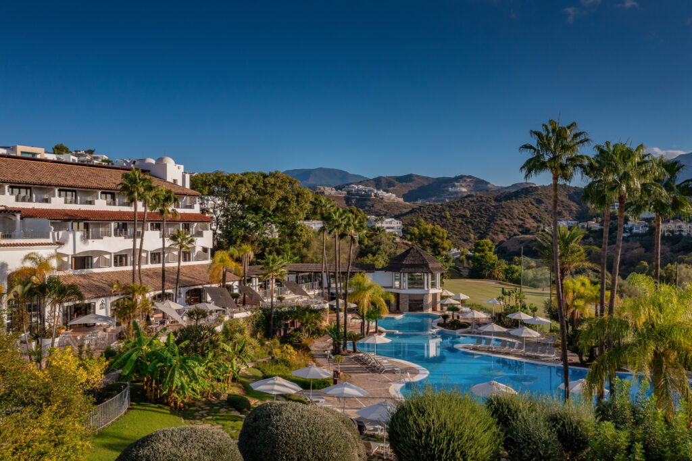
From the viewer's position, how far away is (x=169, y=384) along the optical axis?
17719 millimetres

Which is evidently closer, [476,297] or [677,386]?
[677,386]

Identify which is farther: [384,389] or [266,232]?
[266,232]

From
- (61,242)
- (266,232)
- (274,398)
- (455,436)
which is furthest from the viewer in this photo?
(266,232)

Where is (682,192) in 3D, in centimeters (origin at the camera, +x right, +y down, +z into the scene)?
(1788, -203, 2380)

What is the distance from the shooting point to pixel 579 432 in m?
12.6

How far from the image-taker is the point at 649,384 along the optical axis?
43.5 feet

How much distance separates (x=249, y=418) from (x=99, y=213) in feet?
95.2

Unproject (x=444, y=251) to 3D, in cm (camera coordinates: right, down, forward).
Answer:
(1569, 329, 7156)

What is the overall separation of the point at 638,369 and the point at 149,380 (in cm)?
1781

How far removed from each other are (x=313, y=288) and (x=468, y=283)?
24.9 m

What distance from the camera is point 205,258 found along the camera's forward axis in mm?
43812

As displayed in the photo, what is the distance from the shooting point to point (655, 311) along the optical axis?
13.6 m

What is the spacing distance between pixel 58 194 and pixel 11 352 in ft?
89.0

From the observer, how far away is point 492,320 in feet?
136

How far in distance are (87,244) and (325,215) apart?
17.7 metres

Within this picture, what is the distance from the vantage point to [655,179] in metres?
20.4

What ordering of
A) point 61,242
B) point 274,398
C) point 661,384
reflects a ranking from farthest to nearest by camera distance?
1. point 61,242
2. point 274,398
3. point 661,384

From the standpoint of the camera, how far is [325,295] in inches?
1837

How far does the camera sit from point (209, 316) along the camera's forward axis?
32281mm

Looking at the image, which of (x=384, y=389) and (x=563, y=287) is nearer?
(x=384, y=389)

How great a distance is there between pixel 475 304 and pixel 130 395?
3737 centimetres

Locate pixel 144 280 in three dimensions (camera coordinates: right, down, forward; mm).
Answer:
(-15414, 3860, 34375)
